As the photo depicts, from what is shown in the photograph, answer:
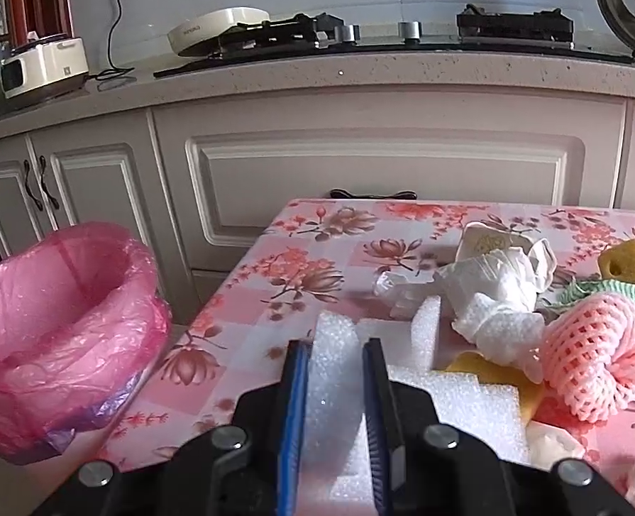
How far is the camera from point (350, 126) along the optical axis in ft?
1.950

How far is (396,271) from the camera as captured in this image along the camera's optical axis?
443mm

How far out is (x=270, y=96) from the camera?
0.601m

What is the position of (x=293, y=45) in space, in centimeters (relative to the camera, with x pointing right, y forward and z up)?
(-4.7, 74.2, 39.2)

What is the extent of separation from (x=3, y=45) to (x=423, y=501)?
1725 millimetres

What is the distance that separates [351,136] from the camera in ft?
1.987

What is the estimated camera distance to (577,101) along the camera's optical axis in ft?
1.552

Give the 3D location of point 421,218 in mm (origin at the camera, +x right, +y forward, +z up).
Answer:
(131, 543, 50)

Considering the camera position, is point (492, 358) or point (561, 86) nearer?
point (492, 358)

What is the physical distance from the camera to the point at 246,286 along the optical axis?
1.483 feet

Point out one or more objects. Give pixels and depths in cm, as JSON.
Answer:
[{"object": "white foam block", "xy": [333, 397], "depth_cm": 11.9}]

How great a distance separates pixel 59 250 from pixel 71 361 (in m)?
0.219

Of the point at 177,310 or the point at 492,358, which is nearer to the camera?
the point at 492,358

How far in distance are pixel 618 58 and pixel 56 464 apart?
779 millimetres

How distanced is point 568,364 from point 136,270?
0.331 m

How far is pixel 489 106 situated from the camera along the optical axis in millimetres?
518

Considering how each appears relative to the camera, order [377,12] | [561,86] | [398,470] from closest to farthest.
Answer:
[398,470], [561,86], [377,12]

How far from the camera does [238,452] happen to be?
0.253ft
